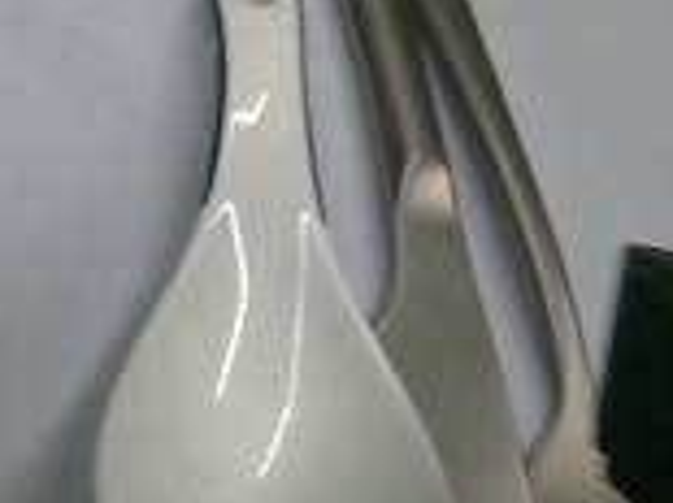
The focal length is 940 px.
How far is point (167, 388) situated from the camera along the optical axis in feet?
0.380

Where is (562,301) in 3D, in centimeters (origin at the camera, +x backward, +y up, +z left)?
(-15.7, -0.8, -3.4)

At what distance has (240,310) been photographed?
12.9cm

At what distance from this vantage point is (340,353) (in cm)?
13.0

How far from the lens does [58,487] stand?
11.9 cm

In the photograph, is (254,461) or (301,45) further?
(301,45)

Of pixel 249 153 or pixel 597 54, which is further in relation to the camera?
pixel 597 54

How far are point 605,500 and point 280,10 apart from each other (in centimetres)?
9.3

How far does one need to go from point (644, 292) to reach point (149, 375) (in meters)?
0.057

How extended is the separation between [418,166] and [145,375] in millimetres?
67

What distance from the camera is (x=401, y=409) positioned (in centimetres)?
12.7

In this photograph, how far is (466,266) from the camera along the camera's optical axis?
0.155 m

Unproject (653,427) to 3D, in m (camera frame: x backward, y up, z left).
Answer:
(-0.092, -0.016, -0.028)

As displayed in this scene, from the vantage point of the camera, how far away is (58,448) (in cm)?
12.2

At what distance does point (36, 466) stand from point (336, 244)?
60 millimetres

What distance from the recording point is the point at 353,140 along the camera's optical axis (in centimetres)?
16.9

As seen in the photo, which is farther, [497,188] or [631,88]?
[631,88]

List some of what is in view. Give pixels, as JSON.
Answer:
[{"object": "steel knife", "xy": [440, 431]}]
